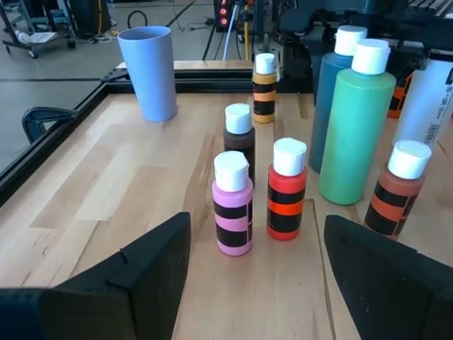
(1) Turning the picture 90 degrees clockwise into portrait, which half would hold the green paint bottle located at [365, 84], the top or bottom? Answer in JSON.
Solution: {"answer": "bottom"}
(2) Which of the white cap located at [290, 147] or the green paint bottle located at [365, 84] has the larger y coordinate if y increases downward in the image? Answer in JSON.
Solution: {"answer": "the white cap"}
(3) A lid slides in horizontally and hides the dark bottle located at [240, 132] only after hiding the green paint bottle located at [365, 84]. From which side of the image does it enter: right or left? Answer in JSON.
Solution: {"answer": "right"}
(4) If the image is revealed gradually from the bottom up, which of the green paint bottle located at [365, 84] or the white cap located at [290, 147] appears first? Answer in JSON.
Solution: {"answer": "the white cap"}
